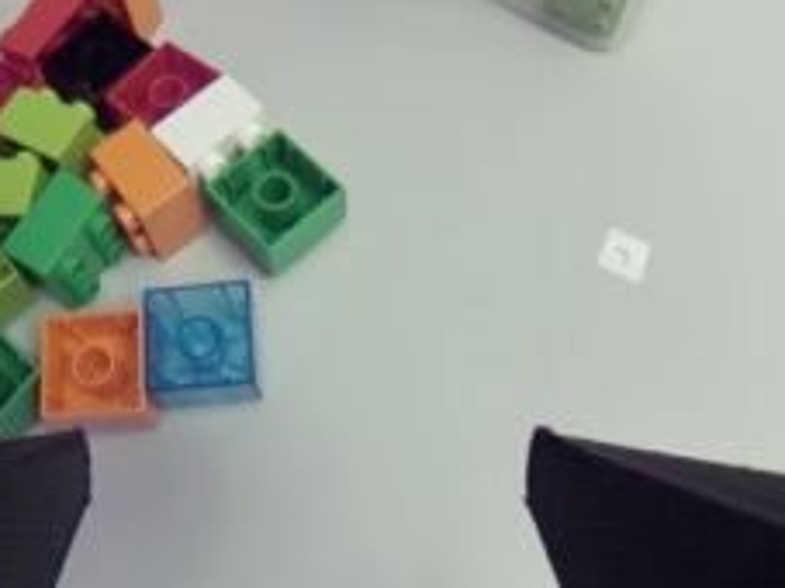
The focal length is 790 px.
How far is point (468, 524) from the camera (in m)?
0.215
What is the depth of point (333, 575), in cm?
21.1
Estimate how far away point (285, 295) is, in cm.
24.9
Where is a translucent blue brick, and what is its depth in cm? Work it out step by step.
Pixel: (198, 323)
Edges: (195, 284), (203, 401)
Size in the image = sqrt((203 - 195)^2 + (401 - 284)^2) = 117 px
Actual size ≈ 3.5 cm
Depth = focal length * actual size / size in the image = 790 * 3.5 / 117 = 23.6 cm
